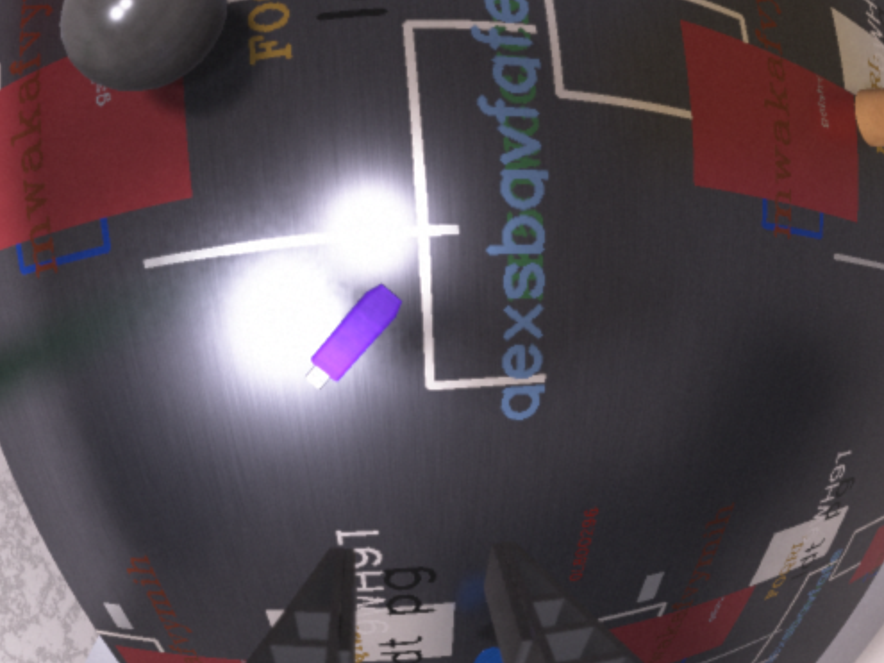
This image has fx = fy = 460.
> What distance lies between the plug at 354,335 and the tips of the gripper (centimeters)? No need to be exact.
10 cm
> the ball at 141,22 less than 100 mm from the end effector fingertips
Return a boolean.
false
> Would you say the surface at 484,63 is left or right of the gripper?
right
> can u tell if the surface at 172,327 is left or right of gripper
left
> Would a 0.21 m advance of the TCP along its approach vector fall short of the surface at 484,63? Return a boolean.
false
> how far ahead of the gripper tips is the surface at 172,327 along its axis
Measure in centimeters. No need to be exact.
10 cm
